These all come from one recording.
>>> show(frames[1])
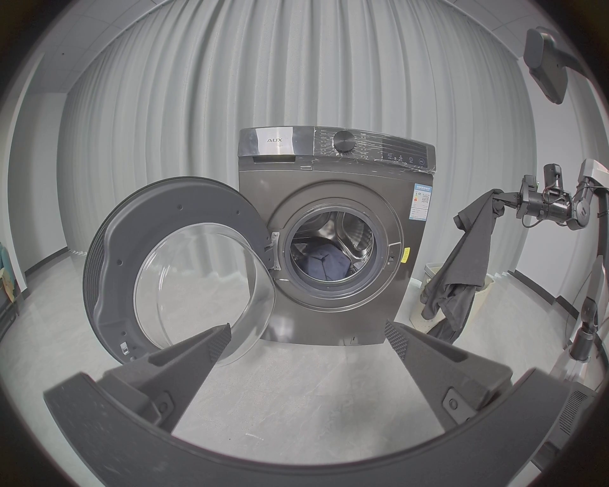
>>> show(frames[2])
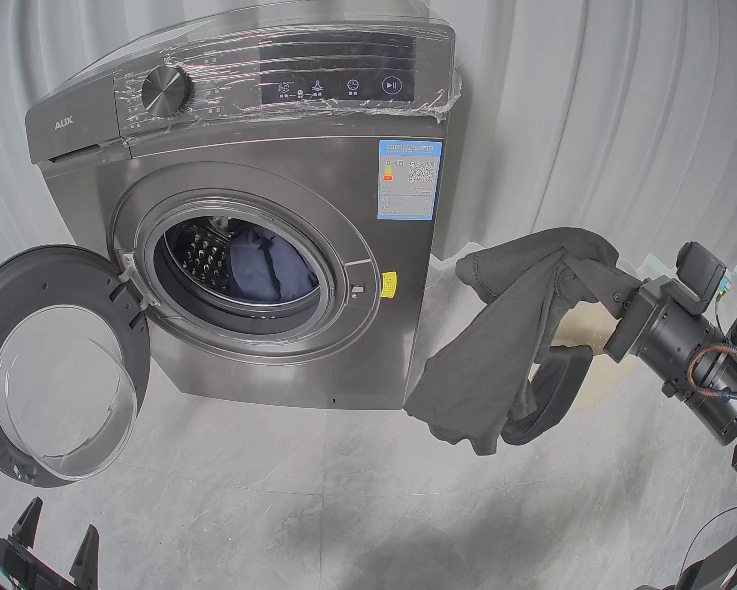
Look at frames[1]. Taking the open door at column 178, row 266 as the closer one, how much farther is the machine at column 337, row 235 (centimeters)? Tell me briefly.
Estimated 54.0 cm.
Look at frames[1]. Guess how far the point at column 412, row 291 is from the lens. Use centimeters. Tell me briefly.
Approximately 106.3 cm.
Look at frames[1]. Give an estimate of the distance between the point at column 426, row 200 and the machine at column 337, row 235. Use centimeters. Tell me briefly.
Estimated: 42.8 cm.
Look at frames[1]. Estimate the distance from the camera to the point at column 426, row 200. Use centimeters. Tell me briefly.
About 42.8 cm.
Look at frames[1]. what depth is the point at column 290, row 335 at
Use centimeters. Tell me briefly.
66.2 cm or so.
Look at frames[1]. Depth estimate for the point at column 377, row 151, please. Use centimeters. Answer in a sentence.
The camera is 38.8 cm from the point at column 377, row 151.
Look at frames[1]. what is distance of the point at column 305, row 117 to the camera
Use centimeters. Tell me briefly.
77.7 cm from the camera.
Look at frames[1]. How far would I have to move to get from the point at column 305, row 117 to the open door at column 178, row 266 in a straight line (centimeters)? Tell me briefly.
roughly 93.8 cm
